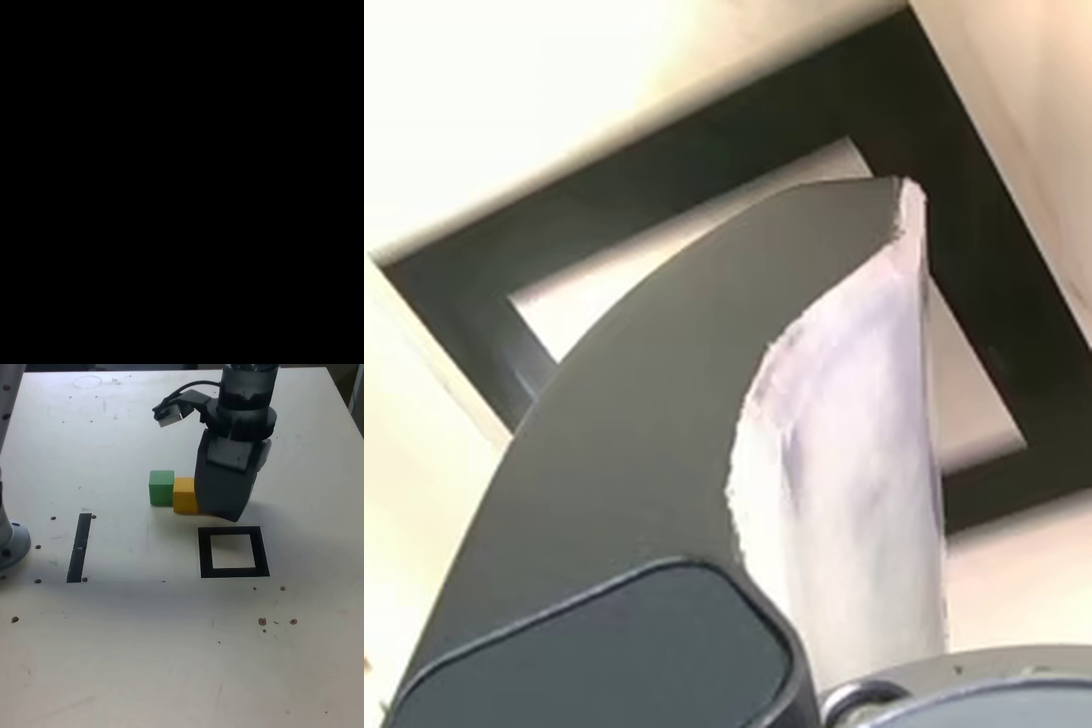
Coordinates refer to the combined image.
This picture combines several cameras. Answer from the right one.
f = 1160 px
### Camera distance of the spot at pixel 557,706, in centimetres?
Approximately 7.1 cm.

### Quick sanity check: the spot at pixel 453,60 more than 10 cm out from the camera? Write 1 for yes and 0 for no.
1

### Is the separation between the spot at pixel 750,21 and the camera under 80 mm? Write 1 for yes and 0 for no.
0

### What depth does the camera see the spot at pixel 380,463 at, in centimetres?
Approximately 24.0 cm.

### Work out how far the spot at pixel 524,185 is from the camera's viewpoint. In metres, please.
Approximately 0.197 m.

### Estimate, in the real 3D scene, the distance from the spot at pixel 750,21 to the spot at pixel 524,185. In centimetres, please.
Approximately 4.9 cm.

